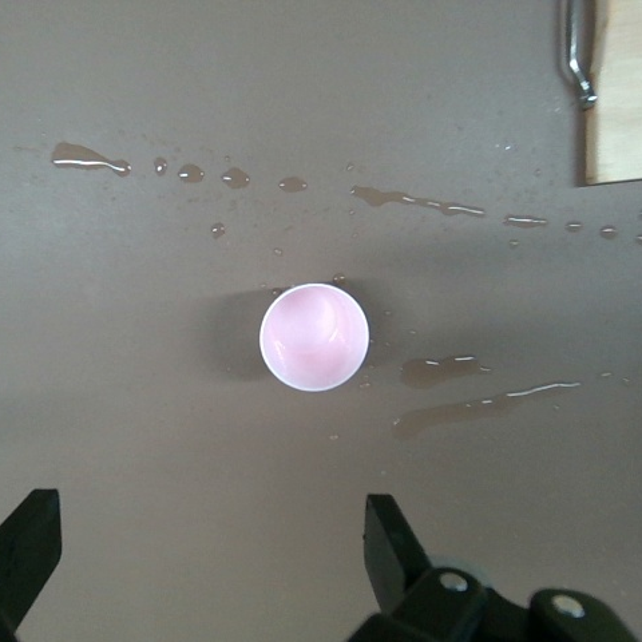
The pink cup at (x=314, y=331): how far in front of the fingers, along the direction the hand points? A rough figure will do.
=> 0.27 m in the pointing direction.
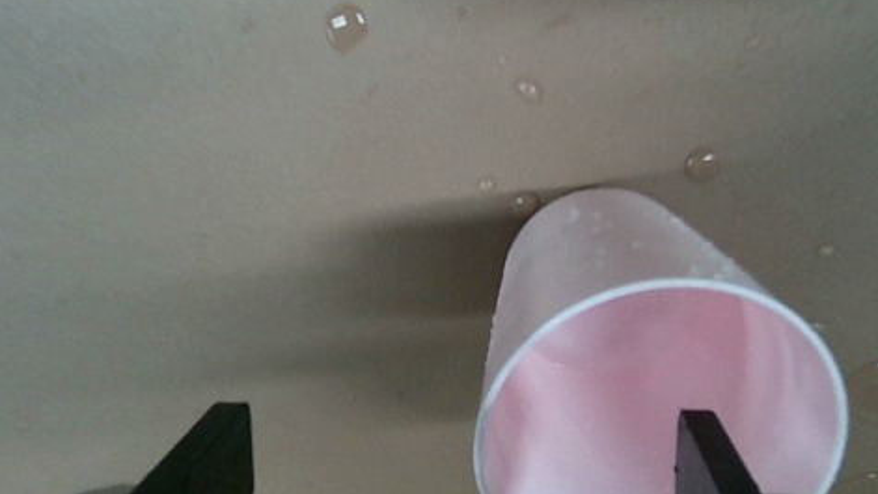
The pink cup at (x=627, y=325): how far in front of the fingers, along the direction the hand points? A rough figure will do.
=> 0.06 m in the pointing direction.
